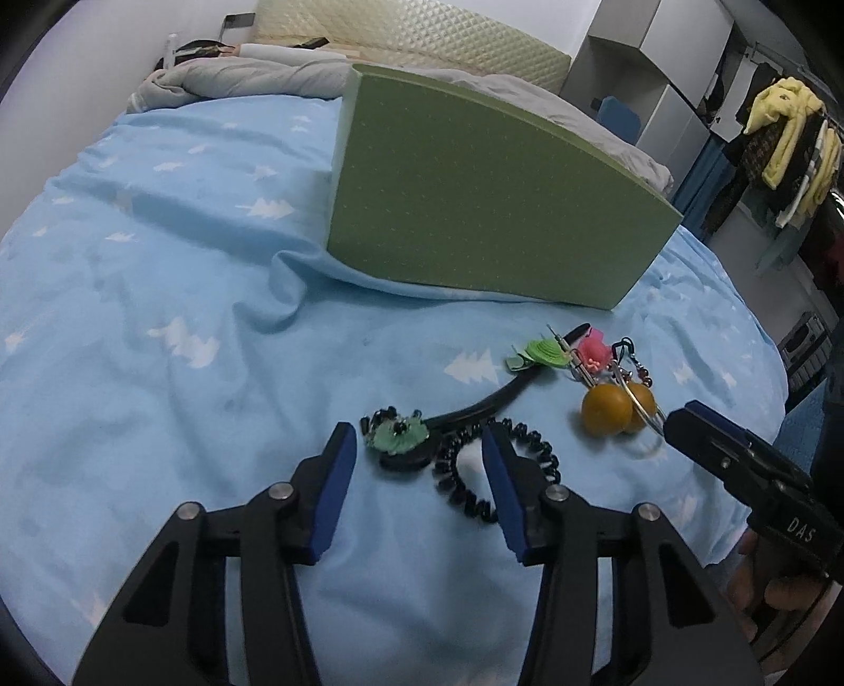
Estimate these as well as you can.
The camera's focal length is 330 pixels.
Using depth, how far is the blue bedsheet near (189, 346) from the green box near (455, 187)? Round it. about 14 centimeters
